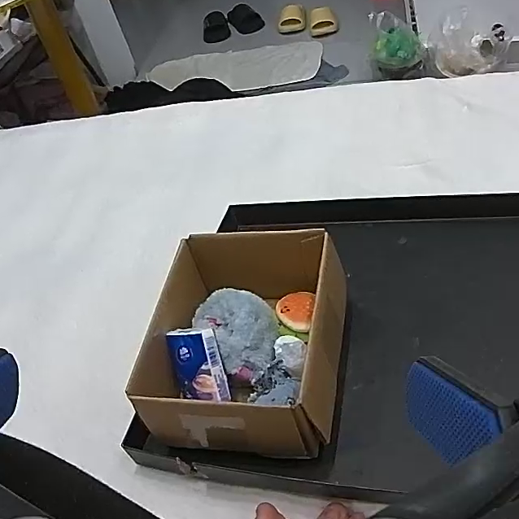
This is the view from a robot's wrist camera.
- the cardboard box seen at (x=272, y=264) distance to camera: 23.1 inches.
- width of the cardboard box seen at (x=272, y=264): 6.6 inches.
